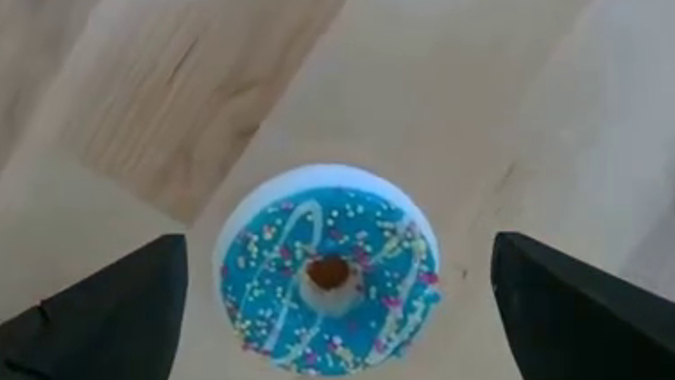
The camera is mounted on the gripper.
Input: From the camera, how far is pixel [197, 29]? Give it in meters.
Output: The camera is 0.122 meters from pixel [197, 29].
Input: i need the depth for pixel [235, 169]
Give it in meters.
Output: It's roughly 0.133 meters from the lens.
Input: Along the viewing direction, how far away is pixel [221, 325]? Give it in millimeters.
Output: About 147 millimeters from the camera.
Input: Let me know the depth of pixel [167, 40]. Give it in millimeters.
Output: 122 millimeters.
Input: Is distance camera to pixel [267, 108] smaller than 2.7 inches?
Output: No
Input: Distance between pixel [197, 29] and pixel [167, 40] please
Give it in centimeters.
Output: Roughly 0.7 centimeters in a straight line.
